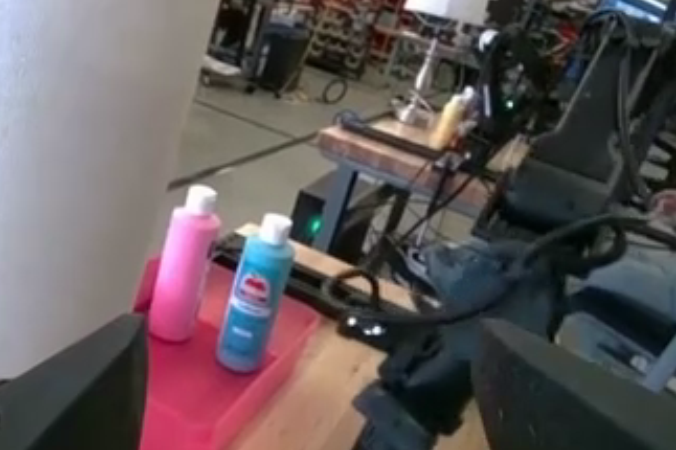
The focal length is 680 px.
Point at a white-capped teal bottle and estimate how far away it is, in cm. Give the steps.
Location: (271, 254)
Edges: (233, 371), (279, 217)
Apparent size = √((279 - 233)² + (371 - 217)²) = 161 px
Real size ≈ 16.7 cm
Depth = focal length · real size / apparent size = 680 · 16.7 / 161 = 70.5 cm
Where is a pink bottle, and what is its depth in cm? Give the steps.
Location: (195, 225)
Edges: (166, 340), (203, 188)
Apparent size = √((203 - 166)² + (340 - 188)²) = 156 px
Real size ≈ 16.8 cm
Depth = focal length · real size / apparent size = 680 · 16.8 / 156 = 73.2 cm
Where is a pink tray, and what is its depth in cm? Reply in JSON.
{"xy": [206, 400], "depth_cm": 64.2}
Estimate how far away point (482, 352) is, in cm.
10.2
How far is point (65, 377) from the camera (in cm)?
8.2
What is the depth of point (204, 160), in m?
4.142
